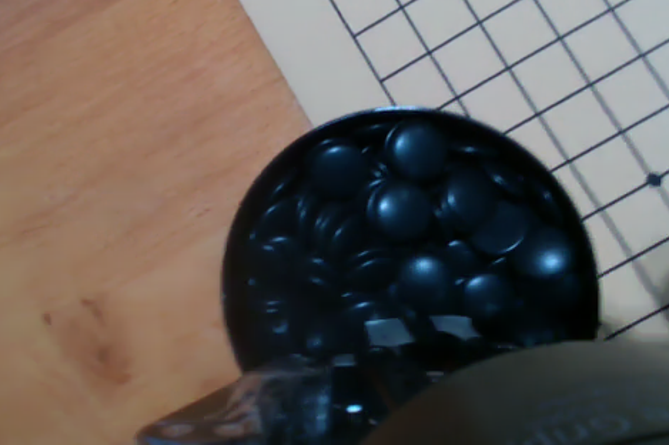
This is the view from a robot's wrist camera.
Does the width of the round black bowl at <407, 224> exceed 40 millimetres?
a. Yes b. No

a

What's the camera depth reading for the round black bowl at <407, 224>?
a. 118 millimetres b. 224 millimetres c. 62 millimetres d. 425 millimetres

b

Along its longest axis, how long is the round black bowl at <407, 224>?
a. 64 millimetres b. 241 millimetres c. 124 millimetres d. 469 millimetres

c

